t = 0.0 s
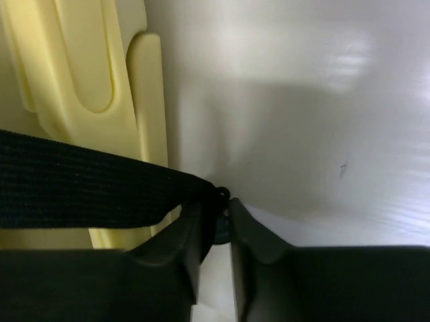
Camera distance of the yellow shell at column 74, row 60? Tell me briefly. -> Depth: 83 millimeters.
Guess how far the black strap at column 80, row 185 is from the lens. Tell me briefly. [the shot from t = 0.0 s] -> Roughly 87 millimeters.
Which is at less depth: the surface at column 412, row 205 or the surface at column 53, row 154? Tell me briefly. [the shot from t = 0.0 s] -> The surface at column 53, row 154, I think.
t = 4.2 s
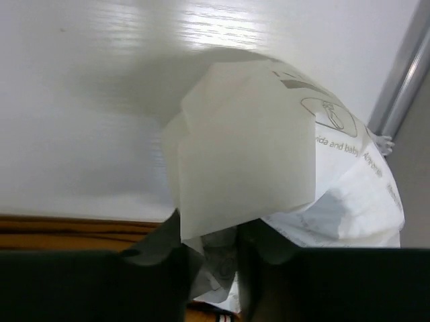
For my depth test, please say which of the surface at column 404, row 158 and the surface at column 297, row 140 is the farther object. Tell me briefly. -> The surface at column 404, row 158 is farther.
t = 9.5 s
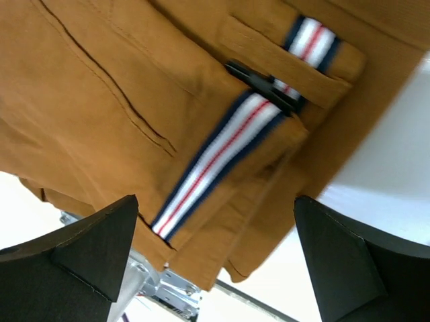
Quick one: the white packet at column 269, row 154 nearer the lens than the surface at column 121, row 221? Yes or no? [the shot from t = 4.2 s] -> yes
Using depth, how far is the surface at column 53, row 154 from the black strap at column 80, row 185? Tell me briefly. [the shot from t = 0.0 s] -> Around 14 millimeters, point to point.
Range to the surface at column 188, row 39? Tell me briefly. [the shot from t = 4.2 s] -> About 157 millimeters from the camera.
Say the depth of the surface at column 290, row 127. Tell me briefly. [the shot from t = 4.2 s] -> The surface at column 290, row 127 sits about 96 millimeters away.
